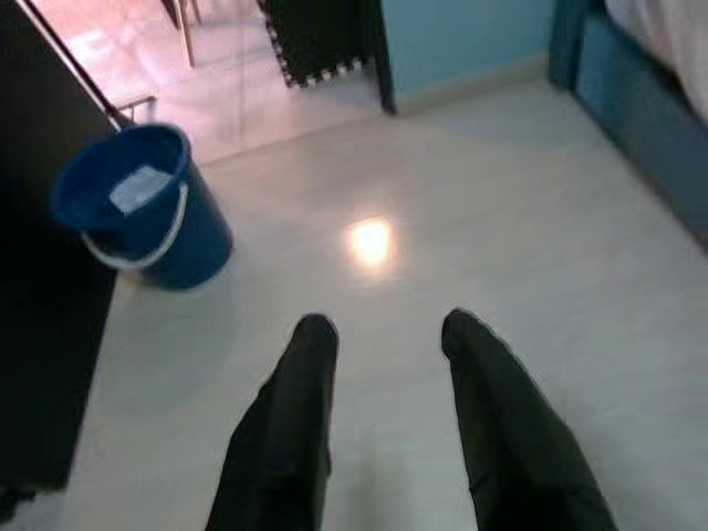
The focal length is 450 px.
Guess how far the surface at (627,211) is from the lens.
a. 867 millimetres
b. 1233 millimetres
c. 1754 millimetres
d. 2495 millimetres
a

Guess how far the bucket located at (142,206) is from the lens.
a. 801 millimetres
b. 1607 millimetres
a

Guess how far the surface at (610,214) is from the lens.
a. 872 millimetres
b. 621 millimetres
a

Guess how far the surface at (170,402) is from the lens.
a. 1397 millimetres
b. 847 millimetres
b

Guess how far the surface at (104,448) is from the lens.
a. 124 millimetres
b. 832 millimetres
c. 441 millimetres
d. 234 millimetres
b

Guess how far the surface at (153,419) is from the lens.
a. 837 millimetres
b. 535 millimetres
a

